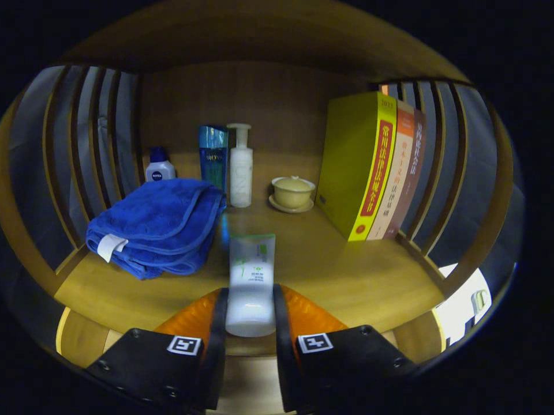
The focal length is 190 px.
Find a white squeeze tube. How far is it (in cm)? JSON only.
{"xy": [250, 276], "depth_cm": 13.4}
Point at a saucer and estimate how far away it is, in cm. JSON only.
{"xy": [288, 210], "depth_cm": 36.1}
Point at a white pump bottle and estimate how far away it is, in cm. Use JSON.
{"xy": [241, 167], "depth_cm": 34.5}
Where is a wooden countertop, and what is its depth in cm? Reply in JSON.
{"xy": [338, 276], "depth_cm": 21.5}
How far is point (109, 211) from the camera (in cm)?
21.9
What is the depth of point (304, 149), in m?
0.376
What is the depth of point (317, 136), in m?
0.360
